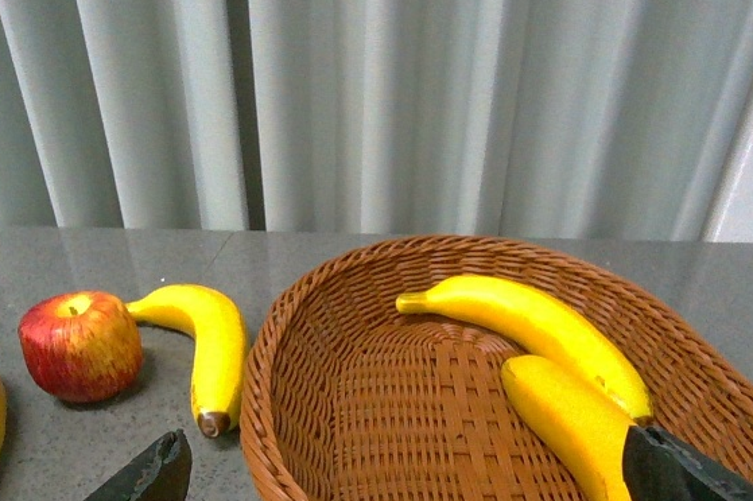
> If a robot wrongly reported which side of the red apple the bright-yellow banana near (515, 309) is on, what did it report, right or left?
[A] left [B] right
A
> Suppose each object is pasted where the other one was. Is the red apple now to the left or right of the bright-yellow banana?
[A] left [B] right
B
